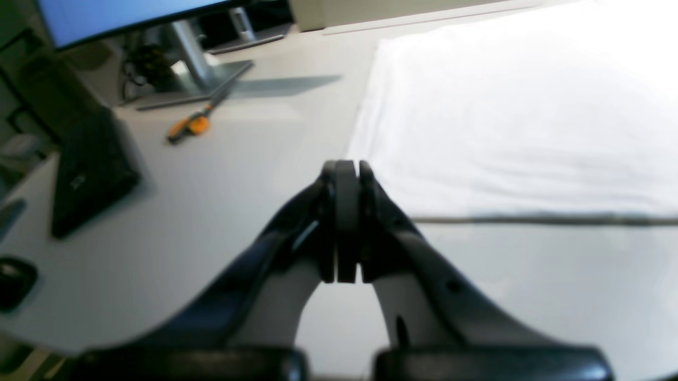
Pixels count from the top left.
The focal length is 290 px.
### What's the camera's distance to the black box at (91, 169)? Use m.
0.478 m

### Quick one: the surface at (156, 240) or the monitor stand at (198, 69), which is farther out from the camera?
The monitor stand at (198, 69)

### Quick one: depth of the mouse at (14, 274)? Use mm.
350 mm

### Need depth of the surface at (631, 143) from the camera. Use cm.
26.2 cm

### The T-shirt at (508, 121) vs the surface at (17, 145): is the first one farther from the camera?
No

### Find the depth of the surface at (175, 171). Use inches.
18.3 in

